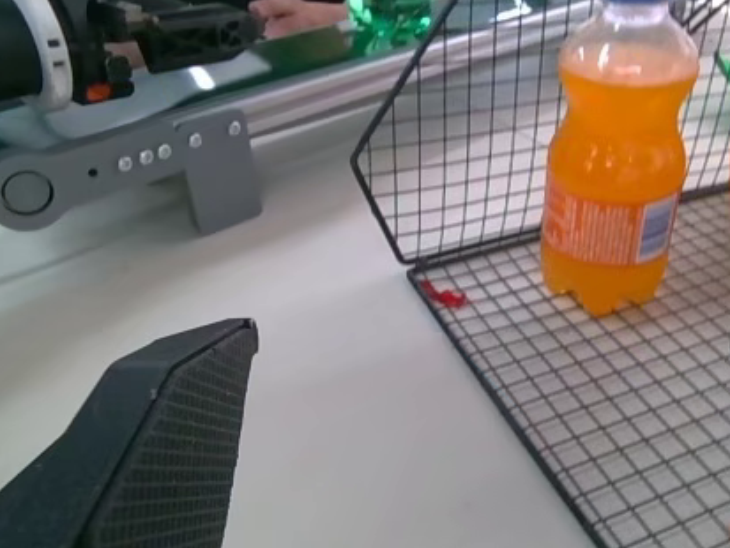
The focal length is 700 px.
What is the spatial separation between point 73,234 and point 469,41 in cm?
29.4

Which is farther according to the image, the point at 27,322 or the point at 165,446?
the point at 27,322

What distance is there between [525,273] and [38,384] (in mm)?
245

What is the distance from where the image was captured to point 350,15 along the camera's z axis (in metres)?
0.545

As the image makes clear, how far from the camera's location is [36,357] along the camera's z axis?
0.349 metres

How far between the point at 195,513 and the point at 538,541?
0.614 feet

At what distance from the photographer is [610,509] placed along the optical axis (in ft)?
0.794

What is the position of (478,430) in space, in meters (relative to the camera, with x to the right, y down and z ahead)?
(0.046, 0.064, 0.279)

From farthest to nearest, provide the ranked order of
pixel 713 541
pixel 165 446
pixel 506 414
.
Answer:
pixel 506 414
pixel 713 541
pixel 165 446

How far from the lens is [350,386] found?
30.8 cm

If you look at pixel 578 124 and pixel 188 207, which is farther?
pixel 188 207

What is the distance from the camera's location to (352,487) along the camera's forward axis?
26.3 cm

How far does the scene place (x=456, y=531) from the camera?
242mm

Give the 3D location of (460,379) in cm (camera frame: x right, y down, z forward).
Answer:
(4.3, 4.7, 30.6)

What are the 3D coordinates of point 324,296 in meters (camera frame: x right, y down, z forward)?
(-0.020, 0.011, 0.368)

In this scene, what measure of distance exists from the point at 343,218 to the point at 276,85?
8.9 centimetres

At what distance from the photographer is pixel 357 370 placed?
0.316m

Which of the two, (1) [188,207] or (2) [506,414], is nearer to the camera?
(2) [506,414]

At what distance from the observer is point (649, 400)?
28.5 cm

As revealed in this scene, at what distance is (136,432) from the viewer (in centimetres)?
6.8

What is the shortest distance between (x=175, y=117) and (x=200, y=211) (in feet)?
0.184

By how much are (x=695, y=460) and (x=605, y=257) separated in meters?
0.099

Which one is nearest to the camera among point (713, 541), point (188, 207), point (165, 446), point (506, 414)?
point (165, 446)
